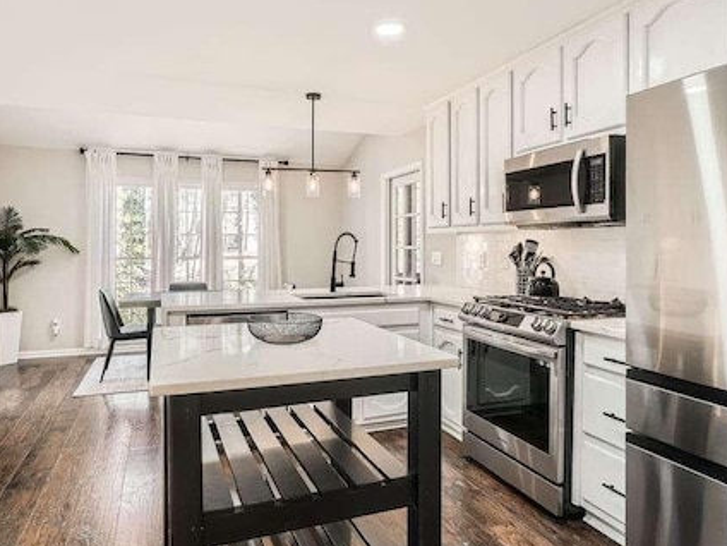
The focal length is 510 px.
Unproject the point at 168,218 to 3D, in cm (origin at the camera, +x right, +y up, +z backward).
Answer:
(-246, 69, -630)

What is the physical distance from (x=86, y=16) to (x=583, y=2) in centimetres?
248

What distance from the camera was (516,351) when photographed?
264 cm

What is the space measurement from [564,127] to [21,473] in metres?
3.59

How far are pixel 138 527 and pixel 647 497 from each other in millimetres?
2090

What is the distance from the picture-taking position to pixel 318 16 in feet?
8.34

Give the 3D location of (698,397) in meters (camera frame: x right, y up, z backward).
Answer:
(1.04, -0.38, -1.67)

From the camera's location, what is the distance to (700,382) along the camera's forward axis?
1.66 metres

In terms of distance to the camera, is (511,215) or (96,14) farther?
(511,215)

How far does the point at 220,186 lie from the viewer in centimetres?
656

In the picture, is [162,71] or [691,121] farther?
[162,71]

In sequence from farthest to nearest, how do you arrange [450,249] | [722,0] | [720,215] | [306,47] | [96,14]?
[450,249] > [306,47] > [96,14] > [722,0] > [720,215]

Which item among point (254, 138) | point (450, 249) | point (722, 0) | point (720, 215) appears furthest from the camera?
point (254, 138)

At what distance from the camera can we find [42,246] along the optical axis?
5.68 meters

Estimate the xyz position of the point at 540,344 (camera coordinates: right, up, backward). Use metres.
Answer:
(0.83, -0.33, -2.49)

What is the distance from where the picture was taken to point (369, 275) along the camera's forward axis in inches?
248

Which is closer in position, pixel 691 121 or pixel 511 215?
pixel 691 121

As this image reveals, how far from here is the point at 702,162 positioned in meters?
1.62

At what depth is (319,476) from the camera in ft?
5.49

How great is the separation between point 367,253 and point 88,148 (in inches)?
141

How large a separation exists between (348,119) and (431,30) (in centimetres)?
195

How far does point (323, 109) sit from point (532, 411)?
288cm

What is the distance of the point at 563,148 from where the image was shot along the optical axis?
8.76 feet
